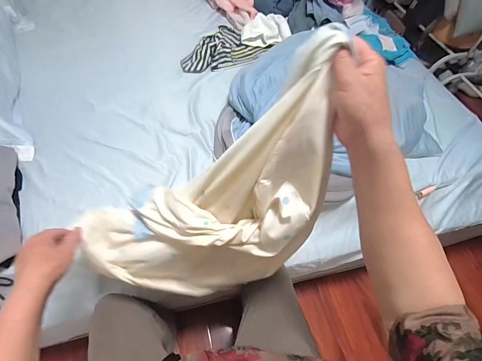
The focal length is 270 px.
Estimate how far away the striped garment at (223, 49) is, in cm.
104.6
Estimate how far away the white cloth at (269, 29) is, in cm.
109.9
